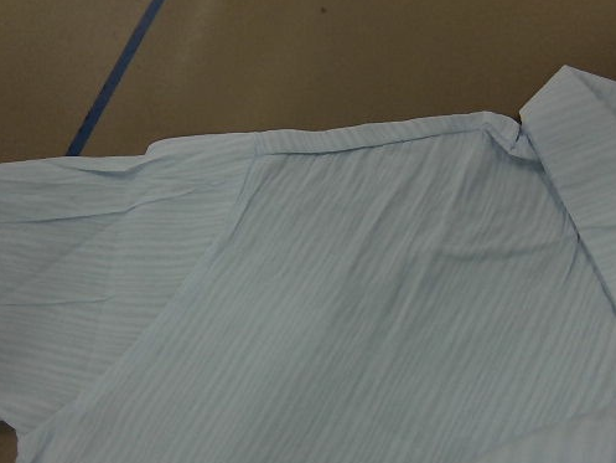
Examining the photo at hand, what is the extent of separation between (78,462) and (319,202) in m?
0.20

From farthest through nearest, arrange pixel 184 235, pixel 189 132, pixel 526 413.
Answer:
pixel 189 132 → pixel 184 235 → pixel 526 413

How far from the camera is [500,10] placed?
1.125ft

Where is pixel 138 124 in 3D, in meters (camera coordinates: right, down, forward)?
(-0.110, -0.069, 0.381)

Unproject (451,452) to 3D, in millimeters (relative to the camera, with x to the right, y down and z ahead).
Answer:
(70, 107, 272)

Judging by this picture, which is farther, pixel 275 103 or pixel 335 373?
pixel 275 103

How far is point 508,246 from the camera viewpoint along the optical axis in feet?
0.98

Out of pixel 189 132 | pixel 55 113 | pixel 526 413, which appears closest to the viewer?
pixel 526 413

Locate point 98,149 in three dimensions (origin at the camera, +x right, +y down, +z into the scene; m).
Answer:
(-0.136, -0.053, 0.383)

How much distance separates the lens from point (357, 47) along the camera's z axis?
0.36 metres

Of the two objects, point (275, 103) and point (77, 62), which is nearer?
point (275, 103)

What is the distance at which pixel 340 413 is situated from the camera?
0.957 feet

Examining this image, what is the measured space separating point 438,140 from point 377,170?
0.04 meters

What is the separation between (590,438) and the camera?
0.23 metres

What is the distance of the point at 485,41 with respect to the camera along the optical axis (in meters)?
0.34

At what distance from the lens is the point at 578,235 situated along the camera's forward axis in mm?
290

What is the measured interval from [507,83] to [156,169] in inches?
8.47

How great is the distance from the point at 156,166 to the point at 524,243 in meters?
0.22

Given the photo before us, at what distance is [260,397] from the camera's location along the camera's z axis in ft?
1.00

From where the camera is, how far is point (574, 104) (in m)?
0.30

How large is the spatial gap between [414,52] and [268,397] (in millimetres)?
219

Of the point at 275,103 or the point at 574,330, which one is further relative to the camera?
the point at 275,103

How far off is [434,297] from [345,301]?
48 mm
